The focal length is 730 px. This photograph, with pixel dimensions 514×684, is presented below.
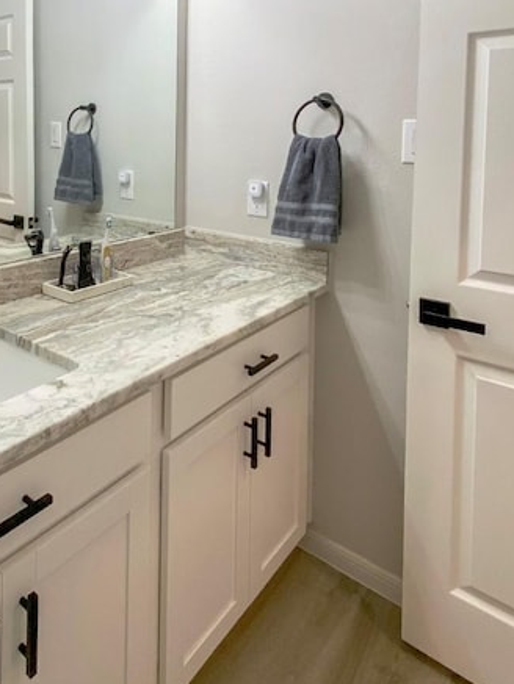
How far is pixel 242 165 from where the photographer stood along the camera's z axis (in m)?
2.39

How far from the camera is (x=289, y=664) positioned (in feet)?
6.23

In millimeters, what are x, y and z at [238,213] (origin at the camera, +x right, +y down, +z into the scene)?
(-65, -413, 2415)

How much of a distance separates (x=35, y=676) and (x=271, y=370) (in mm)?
1066

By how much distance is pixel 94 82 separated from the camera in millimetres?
2185

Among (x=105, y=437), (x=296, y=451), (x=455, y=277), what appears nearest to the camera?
(x=105, y=437)

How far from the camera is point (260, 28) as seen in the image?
2287mm

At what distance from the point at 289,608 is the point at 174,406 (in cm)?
99

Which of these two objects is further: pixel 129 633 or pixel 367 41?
pixel 367 41

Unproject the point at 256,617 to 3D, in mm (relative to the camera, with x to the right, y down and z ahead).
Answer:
(-3, 816, 2086)

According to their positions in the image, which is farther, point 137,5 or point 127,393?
point 137,5

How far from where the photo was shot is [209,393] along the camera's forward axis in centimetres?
161

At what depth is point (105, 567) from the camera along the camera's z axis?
1.26 meters

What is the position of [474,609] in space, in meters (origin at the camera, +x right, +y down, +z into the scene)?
(0.54, 0.68, 1.83)

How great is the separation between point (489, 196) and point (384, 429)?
2.55 ft

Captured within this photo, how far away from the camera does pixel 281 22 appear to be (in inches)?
88.1

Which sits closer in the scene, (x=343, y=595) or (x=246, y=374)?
(x=246, y=374)

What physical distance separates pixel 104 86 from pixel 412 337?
1.19m

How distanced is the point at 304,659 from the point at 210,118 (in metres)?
1.71

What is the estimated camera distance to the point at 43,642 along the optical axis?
110 centimetres

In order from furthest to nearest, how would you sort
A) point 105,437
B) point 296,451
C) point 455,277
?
point 296,451 > point 455,277 > point 105,437

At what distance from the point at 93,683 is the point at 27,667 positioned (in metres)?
0.25

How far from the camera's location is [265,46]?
228 centimetres
